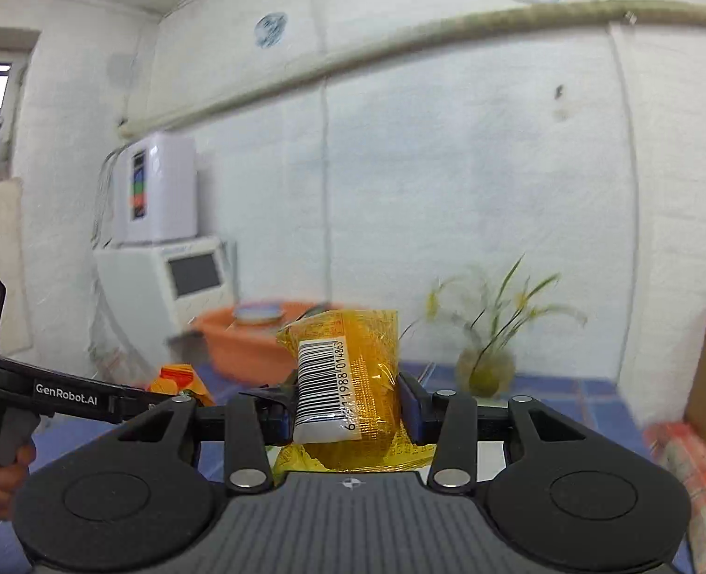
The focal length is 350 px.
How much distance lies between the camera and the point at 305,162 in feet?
2.573

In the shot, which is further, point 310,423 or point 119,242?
point 119,242

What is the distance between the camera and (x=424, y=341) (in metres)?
0.729

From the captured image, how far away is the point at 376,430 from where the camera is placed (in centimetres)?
10.7

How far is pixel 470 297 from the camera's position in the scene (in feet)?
2.155

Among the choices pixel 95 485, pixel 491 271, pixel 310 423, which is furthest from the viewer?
pixel 491 271

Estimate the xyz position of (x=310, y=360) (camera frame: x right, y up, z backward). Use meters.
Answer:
(-0.016, -0.027, -0.127)

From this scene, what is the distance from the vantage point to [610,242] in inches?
20.78

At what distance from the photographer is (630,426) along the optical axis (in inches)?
15.25

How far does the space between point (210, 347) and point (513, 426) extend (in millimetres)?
670

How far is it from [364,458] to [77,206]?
1.238 meters

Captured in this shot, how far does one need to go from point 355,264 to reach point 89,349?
964 mm

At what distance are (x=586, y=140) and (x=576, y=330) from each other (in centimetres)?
37.4

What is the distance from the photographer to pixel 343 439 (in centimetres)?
10.5

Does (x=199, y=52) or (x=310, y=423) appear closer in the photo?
(x=310, y=423)

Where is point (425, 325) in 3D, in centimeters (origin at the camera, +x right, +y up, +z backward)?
(15.3, -8.1, -72.4)

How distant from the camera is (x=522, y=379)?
24.27 inches

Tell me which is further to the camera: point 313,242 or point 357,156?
point 313,242

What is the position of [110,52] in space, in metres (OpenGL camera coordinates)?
(-0.894, 0.873, -0.821)

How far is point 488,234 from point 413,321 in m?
0.242

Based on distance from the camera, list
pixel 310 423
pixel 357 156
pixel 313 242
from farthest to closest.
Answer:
1. pixel 313 242
2. pixel 357 156
3. pixel 310 423

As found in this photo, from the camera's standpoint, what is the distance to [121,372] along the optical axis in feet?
2.425

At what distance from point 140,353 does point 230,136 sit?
65.6cm
